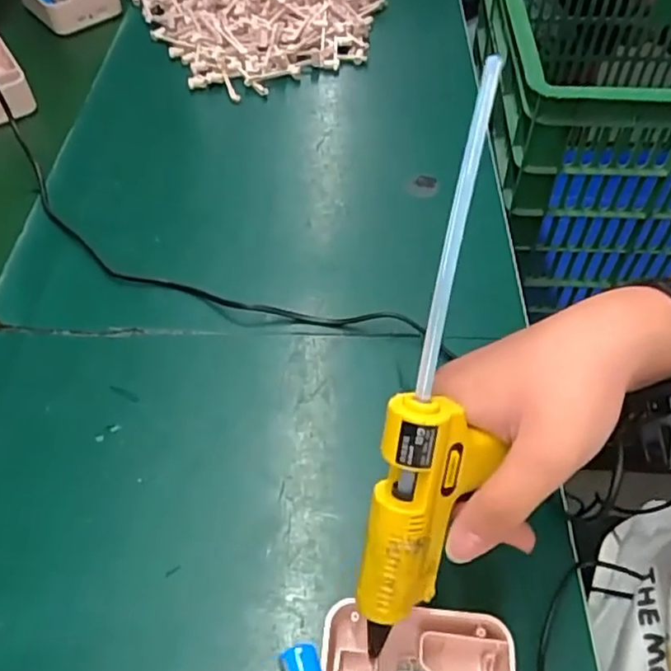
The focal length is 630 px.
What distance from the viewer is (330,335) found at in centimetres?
50.2

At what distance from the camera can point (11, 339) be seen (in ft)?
1.640

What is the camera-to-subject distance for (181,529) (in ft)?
1.354

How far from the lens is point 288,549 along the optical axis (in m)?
0.404

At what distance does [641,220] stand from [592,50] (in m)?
0.454

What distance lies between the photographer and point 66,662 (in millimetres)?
368

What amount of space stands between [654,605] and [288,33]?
68.1cm

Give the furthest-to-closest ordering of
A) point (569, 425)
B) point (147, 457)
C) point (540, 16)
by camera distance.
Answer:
point (540, 16)
point (147, 457)
point (569, 425)

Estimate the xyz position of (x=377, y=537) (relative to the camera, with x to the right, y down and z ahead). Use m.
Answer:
(0.020, 0.098, 0.310)

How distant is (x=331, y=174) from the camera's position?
23.97 inches

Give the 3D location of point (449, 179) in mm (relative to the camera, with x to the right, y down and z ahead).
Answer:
(112, -154, 612)

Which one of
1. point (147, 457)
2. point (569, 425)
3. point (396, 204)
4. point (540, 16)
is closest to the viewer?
point (569, 425)

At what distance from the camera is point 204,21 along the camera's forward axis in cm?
75.6

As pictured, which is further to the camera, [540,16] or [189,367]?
[540,16]

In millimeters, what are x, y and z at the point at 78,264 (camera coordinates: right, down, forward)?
(-221, -62, 539)

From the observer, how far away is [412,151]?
2.119 ft

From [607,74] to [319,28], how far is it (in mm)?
556

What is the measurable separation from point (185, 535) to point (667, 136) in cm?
56.7

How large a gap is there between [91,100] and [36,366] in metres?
0.376

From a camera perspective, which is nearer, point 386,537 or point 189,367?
point 386,537

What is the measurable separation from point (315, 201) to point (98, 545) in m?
0.342

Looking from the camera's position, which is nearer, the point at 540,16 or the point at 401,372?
the point at 401,372

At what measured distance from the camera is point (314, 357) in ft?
1.608
